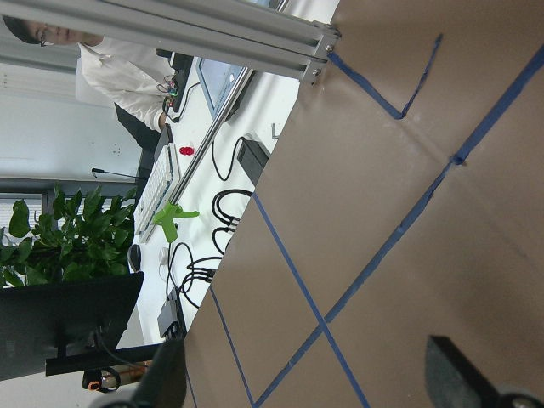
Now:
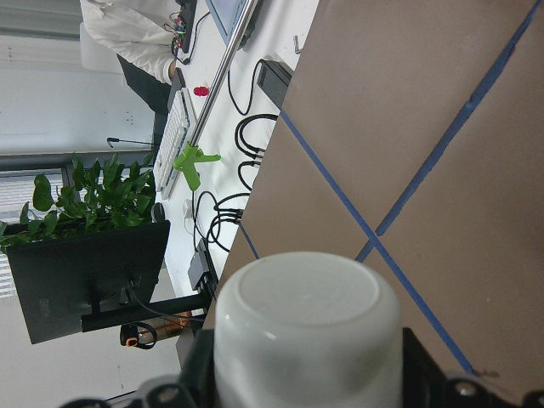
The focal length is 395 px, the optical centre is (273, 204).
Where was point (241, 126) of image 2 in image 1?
[218, 197]
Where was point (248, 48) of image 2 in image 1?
[232, 122]
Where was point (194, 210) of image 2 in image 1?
[169, 258]
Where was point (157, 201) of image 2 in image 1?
[135, 242]
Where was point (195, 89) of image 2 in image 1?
[181, 149]
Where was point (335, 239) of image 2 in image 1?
[291, 318]
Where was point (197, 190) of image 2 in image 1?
[174, 242]
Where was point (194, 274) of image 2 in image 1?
[163, 321]
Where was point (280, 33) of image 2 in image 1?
[260, 117]
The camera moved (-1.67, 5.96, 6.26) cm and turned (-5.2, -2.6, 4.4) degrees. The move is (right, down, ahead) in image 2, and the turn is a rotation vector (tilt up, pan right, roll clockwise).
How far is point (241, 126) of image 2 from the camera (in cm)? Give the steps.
Same point in image 1: (218, 197)
Lens distortion: small
Without the rotation = (218, 197) rotated by (5.2, 2.6, -4.4) degrees = (234, 165)
Shift in y = 165 - 126 = 39 px
Pixels from centre = 165 - 204 = -39 px
Depth = (focal length * move down - pixels from centre * move ahead) / shift = (395 * 5.96 - (-39) * 6.26) / 39 = (2354.2 - (-244.14)) / 39 = 2598.34 / 39 = 66.6 cm
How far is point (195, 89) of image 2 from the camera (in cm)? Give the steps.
Same point in image 1: (181, 149)
Lens distortion: small
Without the rotation = (181, 149) rotated by (5.2, 2.6, -4.4) degrees = (193, 119)
Shift in y = 119 - 89 = 30 px
Pixels from centre = 119 - 204 = -85 px
Depth = (focal length * move down - pixels from centre * move ahead) / shift = (395 * 5.96 - (-85) * 6.26) / 30 = (2354.2 - (-532.1)) / 30 = 2886.3 / 30 = 96.2 cm
